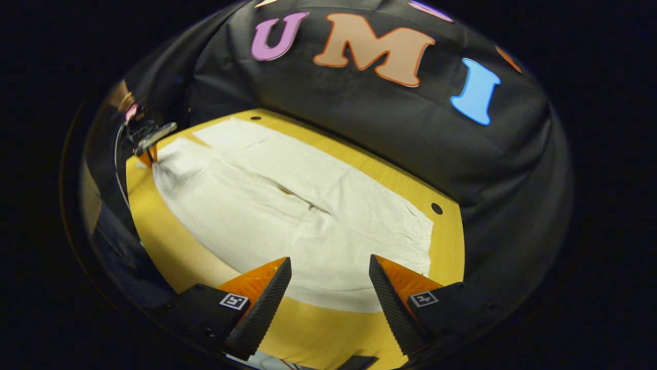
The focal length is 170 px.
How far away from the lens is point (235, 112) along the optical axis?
0.53 m

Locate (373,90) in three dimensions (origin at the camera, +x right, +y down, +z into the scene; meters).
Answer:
(0.118, -0.298, 0.351)

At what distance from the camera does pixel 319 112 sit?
46.2cm

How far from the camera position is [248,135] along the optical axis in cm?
43.0

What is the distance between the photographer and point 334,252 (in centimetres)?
25.5

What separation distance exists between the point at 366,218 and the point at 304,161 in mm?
219

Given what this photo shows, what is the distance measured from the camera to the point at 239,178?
1.010 feet

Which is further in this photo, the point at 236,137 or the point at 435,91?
the point at 236,137

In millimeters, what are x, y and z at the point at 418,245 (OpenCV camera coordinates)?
(195, 140, 302)

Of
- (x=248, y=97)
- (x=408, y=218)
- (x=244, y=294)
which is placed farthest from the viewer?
(x=248, y=97)

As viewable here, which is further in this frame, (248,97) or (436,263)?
(248,97)

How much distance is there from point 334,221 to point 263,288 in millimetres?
222

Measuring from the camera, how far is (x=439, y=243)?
1.056ft

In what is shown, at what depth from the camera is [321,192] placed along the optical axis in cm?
34.5

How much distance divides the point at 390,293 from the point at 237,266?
215 millimetres

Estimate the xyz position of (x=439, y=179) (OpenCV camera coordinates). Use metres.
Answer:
(0.356, -0.035, 0.446)

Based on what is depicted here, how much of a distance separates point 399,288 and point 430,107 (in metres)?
0.46

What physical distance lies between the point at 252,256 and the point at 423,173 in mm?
518

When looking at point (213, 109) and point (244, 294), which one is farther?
point (213, 109)

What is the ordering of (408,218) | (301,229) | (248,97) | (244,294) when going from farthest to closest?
1. (248,97)
2. (408,218)
3. (301,229)
4. (244,294)

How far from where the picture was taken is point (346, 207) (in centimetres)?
33.3

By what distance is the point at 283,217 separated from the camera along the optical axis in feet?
0.91

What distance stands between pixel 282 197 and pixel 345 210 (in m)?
0.13
